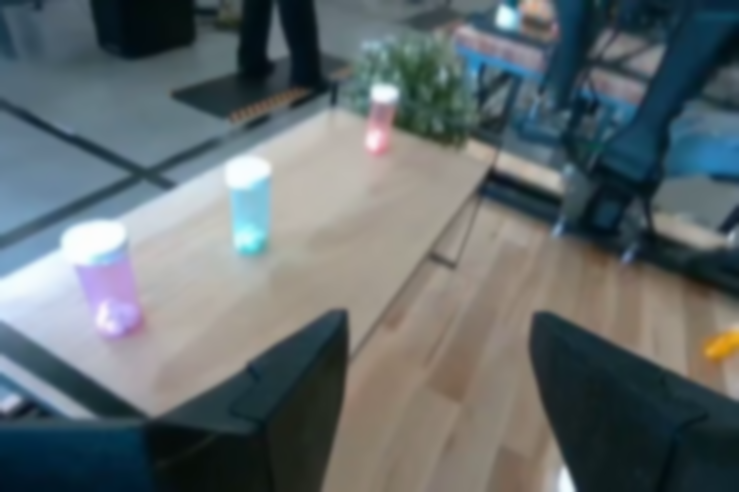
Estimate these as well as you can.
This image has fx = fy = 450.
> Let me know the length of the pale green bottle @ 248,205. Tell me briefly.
Around 67mm, longest side.
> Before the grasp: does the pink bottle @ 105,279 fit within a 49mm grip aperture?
Yes
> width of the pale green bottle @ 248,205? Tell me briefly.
Probably around 24mm.
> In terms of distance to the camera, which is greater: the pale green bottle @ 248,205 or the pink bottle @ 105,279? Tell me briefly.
It would be the pale green bottle.
